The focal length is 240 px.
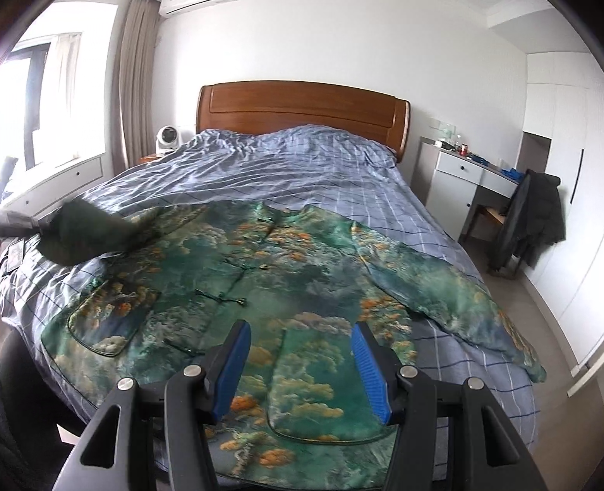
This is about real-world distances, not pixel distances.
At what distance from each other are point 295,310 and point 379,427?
0.623 ft

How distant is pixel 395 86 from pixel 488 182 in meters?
1.09

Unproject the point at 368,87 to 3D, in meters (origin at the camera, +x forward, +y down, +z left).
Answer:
(1.626, -1.340, -0.553)

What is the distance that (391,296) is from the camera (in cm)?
37.7

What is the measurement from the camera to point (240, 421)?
0.18m

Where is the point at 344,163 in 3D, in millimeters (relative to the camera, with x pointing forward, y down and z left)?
(1379, -504, -257)

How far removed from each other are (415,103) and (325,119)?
82.0cm

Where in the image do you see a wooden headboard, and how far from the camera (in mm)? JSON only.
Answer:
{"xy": [304, 106], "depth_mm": 1696}

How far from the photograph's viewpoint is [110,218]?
10.87 inches

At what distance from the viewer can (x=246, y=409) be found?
7.66 inches

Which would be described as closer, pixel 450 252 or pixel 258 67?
pixel 450 252

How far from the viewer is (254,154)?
1456 millimetres

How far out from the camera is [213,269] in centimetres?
38.2

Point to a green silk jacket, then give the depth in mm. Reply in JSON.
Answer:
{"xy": [288, 287], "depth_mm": 367}

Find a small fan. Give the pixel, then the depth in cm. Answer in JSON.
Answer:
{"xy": [169, 136], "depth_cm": 191.0}

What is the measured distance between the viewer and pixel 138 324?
259mm

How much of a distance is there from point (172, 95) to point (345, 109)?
1764 mm

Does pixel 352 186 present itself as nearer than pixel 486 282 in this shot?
Yes

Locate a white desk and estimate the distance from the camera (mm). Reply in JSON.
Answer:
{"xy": [471, 179], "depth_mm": 1420}

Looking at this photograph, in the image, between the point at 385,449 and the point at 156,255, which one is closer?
the point at 385,449

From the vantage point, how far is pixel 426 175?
64.88 inches

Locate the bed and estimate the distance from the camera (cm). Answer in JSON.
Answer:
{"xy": [304, 167], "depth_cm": 122.2}

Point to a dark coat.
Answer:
[537, 222]
